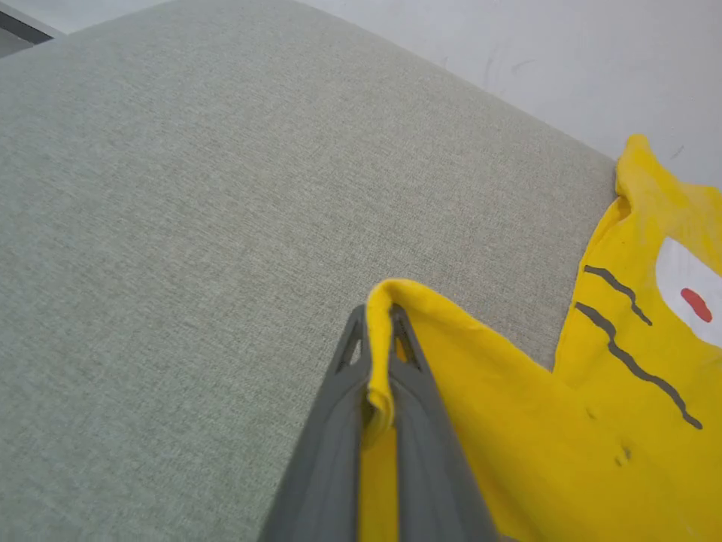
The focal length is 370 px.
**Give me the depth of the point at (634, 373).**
17.1 centimeters

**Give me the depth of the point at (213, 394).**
13.9 centimeters

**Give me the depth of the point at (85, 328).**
14.5 centimeters

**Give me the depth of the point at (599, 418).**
14.9 centimeters

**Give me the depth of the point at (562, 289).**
19.4 centimeters

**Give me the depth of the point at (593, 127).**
47.1 centimeters

